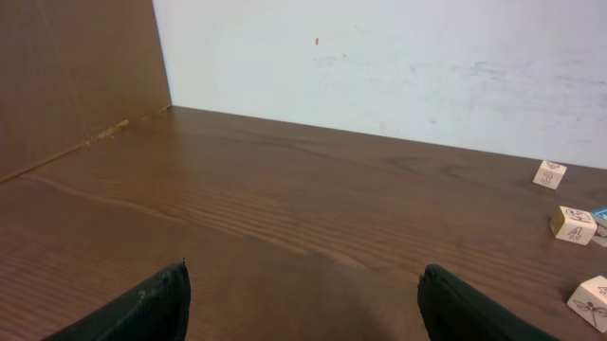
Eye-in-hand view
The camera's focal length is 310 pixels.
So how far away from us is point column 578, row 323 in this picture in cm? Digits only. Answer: 27.0
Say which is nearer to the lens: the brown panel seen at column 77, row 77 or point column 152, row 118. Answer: brown panel seen at column 77, row 77
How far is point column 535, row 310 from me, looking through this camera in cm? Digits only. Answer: 28.1
